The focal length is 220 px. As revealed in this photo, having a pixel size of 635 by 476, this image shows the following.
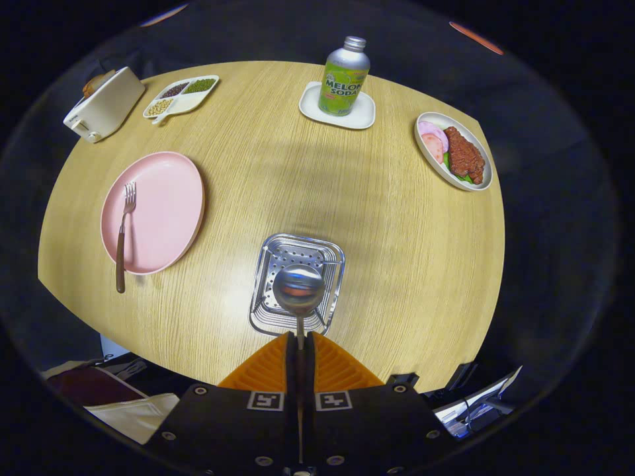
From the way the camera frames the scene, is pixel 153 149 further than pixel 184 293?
Yes

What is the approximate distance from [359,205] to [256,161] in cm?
16.7

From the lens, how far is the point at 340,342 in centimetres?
26.8

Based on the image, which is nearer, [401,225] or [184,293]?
[184,293]

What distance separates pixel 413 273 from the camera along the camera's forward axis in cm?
29.5

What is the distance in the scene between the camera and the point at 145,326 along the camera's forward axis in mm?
230

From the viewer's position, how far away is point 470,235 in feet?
1.043

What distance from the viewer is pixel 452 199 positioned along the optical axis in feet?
1.060

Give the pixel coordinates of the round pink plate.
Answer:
[163,204]

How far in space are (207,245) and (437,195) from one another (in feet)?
1.208

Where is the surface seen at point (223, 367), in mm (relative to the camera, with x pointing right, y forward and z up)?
(-134, 240, -218)

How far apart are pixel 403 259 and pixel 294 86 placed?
1.368ft

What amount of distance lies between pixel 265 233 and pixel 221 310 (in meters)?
0.135

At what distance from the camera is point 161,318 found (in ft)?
0.779

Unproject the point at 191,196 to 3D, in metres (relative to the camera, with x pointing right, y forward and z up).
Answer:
(-0.175, 0.262, 0.070)

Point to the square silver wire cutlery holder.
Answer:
(329, 254)

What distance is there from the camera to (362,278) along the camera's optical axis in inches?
11.26

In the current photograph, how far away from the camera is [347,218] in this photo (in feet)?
0.976
